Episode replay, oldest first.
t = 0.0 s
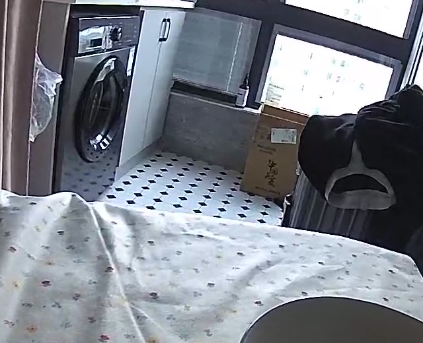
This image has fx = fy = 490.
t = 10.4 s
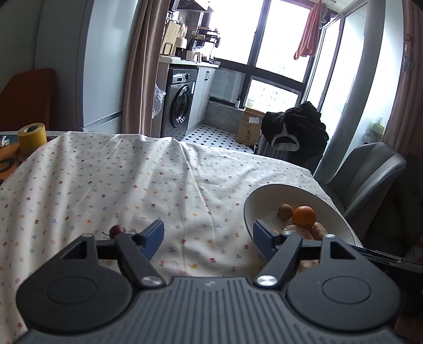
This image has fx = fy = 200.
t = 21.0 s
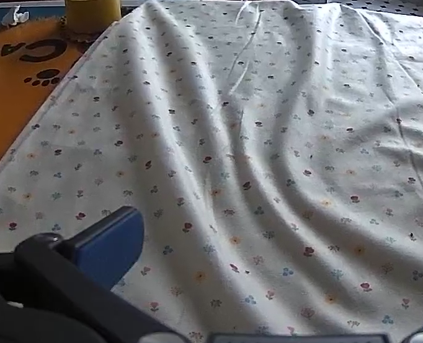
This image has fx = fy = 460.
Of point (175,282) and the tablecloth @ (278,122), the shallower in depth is point (175,282).
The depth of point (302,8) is 25.4 inches.
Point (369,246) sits 12.1 inches from the camera.
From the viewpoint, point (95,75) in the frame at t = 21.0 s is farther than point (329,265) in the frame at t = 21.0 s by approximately 7.4 inches.
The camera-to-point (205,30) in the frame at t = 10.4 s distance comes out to 84.9 inches.
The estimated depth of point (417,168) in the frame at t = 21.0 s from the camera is 14.5 inches.
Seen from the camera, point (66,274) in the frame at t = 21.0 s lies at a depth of 3.4 inches.
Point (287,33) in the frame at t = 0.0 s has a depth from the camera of 106.8 inches.
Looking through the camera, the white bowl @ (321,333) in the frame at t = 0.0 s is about 13.4 inches away.
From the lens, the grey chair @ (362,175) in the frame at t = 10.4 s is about 33.9 inches away.
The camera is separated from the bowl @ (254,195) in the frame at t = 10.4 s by 12.0 inches.
